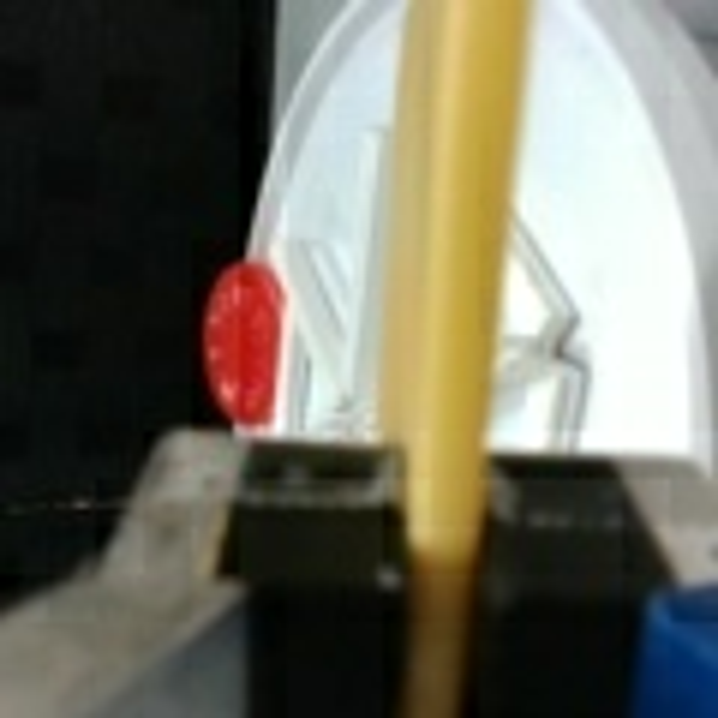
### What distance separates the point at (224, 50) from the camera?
65.1cm

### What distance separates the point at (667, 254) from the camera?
17.7cm

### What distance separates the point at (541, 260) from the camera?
21.2cm

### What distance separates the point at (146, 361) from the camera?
69.6cm

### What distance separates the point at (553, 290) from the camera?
20.6cm

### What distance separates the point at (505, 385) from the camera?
21.2cm

